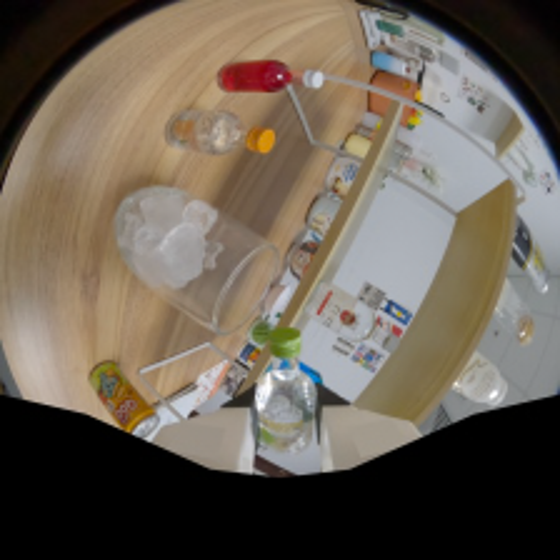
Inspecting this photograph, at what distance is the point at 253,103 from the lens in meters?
0.192

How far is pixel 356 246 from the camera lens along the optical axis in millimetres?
1878

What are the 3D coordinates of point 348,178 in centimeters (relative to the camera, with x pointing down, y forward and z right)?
(-27.1, 51.0, 18.0)

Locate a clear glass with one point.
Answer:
(201, 266)

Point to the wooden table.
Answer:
(101, 151)

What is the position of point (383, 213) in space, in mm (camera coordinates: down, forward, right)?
(-624, 1783, 952)

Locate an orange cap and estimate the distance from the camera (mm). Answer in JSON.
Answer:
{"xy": [261, 138], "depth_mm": 116}

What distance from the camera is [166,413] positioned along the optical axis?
0.368 meters

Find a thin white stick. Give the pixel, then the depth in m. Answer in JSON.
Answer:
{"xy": [178, 356], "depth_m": 0.350}

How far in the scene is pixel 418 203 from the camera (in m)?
1.648

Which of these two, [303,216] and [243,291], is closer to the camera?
[243,291]

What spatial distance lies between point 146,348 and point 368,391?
0.364 metres

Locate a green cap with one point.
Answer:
(283, 343)

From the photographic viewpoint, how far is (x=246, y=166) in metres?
0.261

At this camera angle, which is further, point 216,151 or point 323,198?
point 323,198

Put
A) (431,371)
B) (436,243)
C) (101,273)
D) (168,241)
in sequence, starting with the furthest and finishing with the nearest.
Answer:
(436,243) > (431,371) > (101,273) > (168,241)

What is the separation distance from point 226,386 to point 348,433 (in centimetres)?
75.8

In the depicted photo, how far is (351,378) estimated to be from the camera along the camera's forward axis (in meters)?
1.917

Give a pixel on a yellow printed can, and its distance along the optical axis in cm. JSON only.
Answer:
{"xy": [118, 393], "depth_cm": 16.3}

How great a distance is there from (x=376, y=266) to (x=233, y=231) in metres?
1.935

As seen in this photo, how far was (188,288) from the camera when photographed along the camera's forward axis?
106 millimetres

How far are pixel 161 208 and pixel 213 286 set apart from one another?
0.215ft

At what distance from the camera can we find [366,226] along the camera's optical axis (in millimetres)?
1840
